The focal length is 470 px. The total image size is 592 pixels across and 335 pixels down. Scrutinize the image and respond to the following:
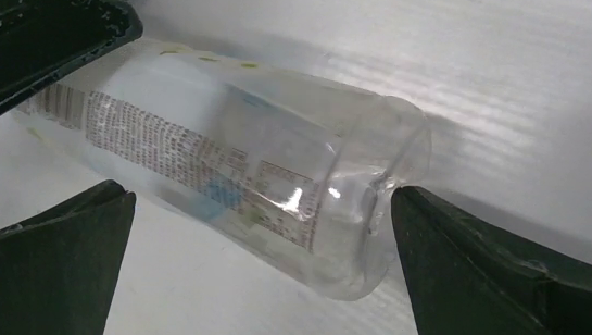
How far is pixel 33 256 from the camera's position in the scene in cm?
8.8

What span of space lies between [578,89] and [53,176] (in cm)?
26.8

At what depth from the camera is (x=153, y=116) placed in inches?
6.12

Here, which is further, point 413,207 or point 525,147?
point 525,147

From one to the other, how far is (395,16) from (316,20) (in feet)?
0.11

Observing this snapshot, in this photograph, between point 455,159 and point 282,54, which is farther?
point 282,54

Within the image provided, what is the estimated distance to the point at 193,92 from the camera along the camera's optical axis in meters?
0.15

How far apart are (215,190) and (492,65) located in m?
0.10

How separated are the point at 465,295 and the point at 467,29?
10.3 centimetres

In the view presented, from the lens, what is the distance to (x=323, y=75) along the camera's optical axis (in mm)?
193

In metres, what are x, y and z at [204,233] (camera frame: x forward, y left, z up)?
(0.221, 0.043, -0.031)

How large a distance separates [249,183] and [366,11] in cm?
8.9

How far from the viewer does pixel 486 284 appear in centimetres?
9.1

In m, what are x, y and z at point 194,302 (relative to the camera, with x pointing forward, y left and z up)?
(0.224, 0.048, -0.064)

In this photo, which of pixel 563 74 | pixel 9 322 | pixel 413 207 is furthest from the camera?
pixel 563 74

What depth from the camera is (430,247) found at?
0.394ft

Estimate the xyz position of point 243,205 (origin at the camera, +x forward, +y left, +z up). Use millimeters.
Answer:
(142, 16, -11)

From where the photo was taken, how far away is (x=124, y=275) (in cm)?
24.6

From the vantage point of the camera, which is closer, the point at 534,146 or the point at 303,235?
the point at 303,235

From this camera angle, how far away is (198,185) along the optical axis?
150 mm

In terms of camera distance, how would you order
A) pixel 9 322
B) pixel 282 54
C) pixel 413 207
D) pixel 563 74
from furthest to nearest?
pixel 282 54, pixel 563 74, pixel 413 207, pixel 9 322

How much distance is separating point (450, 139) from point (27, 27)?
149mm

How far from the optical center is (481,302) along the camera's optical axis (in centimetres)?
9.3
